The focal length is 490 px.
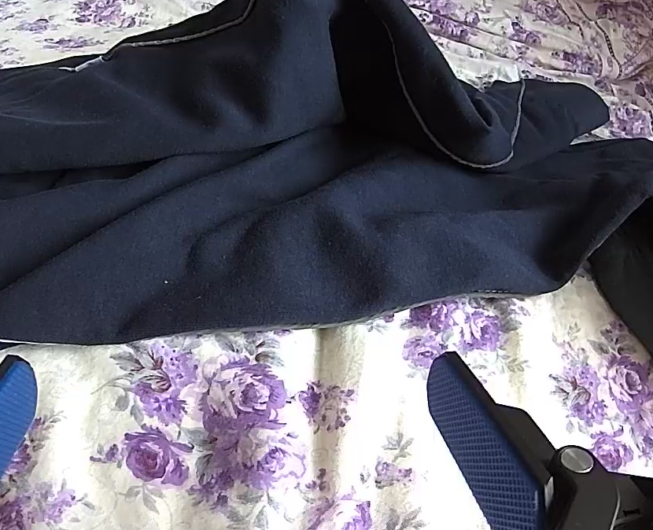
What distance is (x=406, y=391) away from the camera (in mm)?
161

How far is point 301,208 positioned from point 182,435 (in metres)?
0.098

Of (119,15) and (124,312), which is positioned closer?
(124,312)

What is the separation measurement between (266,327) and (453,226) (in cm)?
8.8

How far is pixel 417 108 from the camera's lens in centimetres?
22.9

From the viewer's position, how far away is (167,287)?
0.533ft

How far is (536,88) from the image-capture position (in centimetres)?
35.1

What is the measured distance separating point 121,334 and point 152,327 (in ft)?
0.035

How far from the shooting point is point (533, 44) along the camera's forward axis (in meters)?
0.446

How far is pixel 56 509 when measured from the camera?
106 millimetres

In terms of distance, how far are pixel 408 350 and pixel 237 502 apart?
0.081 metres

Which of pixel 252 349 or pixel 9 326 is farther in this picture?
pixel 252 349

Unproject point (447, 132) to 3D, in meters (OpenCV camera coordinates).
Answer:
(0.061, -0.064, 0.229)

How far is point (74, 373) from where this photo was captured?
13.9cm

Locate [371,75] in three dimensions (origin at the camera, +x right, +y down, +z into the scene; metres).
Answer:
(0.025, -0.094, 0.231)

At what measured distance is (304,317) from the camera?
165mm

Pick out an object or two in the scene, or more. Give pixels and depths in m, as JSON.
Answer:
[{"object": "ridge", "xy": [311, 2], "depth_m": 0.200}]
